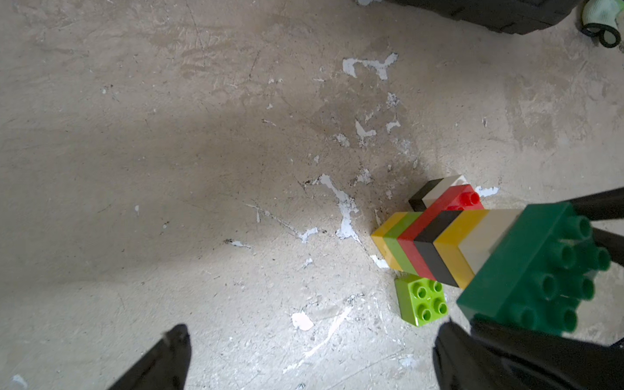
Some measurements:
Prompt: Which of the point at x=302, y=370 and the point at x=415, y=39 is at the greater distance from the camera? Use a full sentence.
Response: Of the two, the point at x=302, y=370 and the point at x=415, y=39, the farther is the point at x=415, y=39.

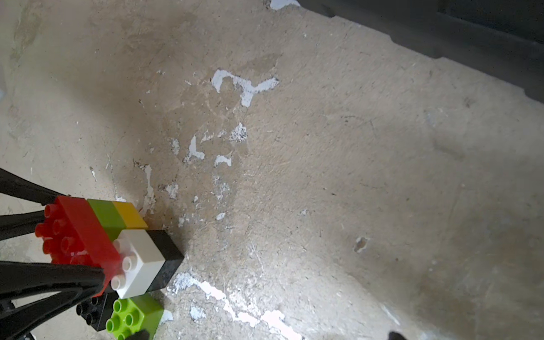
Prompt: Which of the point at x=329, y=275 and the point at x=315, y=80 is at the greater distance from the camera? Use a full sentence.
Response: Of the two, the point at x=329, y=275 and the point at x=315, y=80, the farther is the point at x=315, y=80.

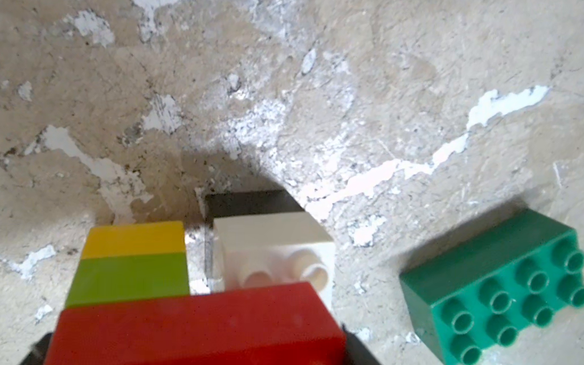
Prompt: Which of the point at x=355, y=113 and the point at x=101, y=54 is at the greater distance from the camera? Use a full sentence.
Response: Of the two, the point at x=355, y=113 and the point at x=101, y=54, the farther is the point at x=355, y=113.

